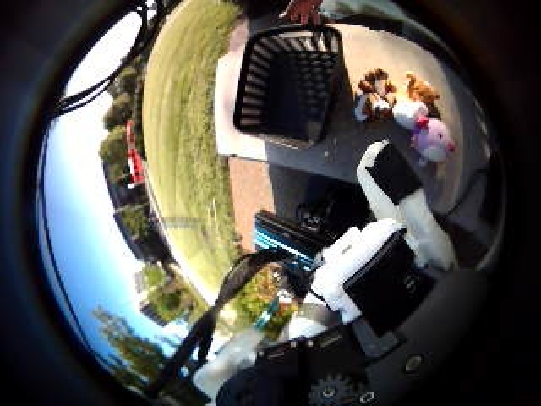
[request] depth check: the spot at column 274, row 154 vs the spot at column 208, row 142, which is farther
[reply] the spot at column 208, row 142
[request] How far does the spot at column 242, row 301 lie from the point of view of this shot? Measure in m. Roughly is fine.
[reply] 1.5 m
[request] Depth-wise, the spot at column 222, row 115 or the spot at column 210, row 126: which comes first?
[reply] the spot at column 222, row 115
[request] Does the spot at column 269, row 200 fall at a range of less than 0.6 m from the camera?
[reply] no
[request] What is the depth value of the spot at column 269, row 85? Measure in m. Roughly is fine.
[reply] 0.4 m
[request] Please give distance of the spot at column 210, row 126 from the spot at column 274, row 154. Measure in m. Roughly is fine.
[reply] 1.4 m
